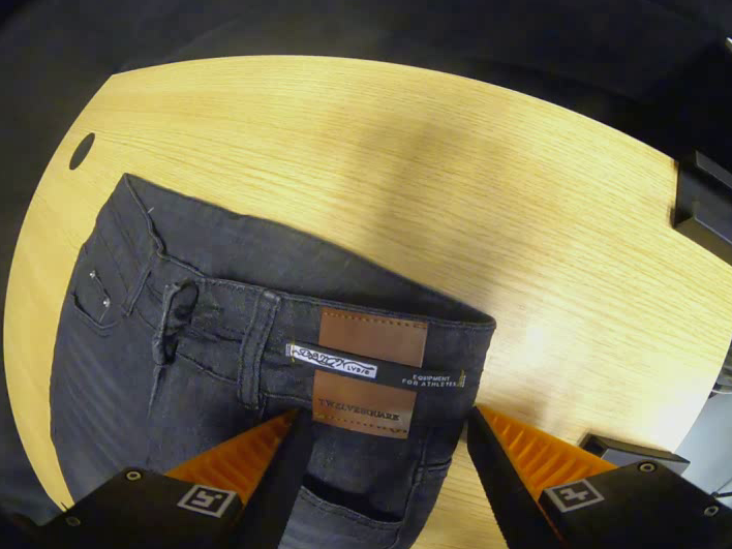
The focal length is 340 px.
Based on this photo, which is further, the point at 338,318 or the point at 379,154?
the point at 379,154

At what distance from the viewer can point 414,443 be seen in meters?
0.129

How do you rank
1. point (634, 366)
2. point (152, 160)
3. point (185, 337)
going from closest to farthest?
point (634, 366) < point (185, 337) < point (152, 160)

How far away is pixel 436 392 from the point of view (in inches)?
5.11

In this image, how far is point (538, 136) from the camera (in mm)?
155

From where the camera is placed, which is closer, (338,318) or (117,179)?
(338,318)

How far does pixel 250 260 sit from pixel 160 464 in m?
0.163

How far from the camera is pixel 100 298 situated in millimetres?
191

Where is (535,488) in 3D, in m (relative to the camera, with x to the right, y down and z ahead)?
(0.048, 0.070, 0.067)

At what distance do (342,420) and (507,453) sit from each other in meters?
0.074

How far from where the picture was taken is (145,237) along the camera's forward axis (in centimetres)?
18.9

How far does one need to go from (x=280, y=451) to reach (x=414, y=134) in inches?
7.30

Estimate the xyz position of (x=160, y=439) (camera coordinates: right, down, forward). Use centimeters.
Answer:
(-12.9, 11.5, 15.2)

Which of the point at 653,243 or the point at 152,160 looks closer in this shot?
the point at 653,243

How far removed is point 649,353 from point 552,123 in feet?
0.515

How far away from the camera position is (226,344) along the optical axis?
6.15 inches

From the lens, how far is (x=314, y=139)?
0.605 feet

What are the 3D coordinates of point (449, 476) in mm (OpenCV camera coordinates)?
(40, 113, 131)

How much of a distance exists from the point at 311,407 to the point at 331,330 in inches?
1.71

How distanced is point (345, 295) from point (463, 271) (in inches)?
2.25

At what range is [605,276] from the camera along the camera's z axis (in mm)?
135

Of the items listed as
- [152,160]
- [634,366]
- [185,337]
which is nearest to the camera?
[634,366]

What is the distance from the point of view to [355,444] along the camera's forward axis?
0.438ft
